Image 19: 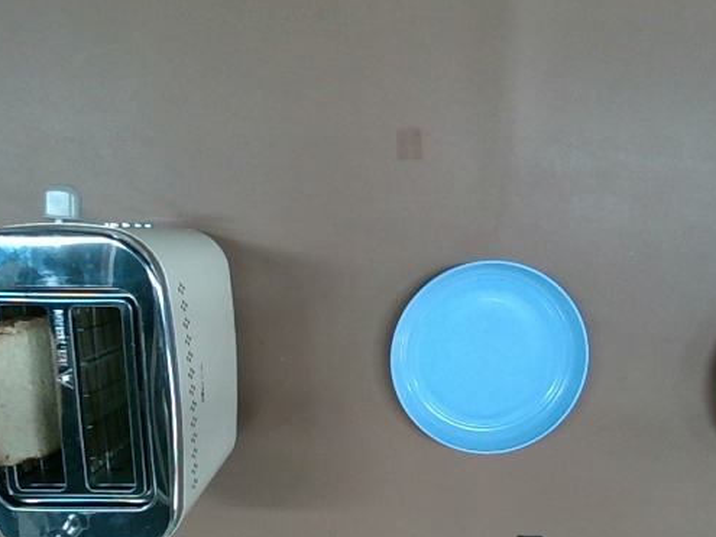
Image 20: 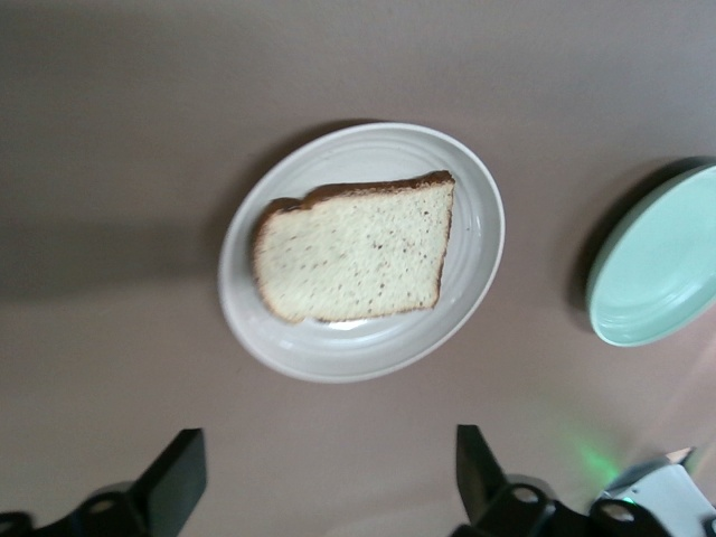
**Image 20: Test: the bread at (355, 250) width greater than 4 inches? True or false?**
True.

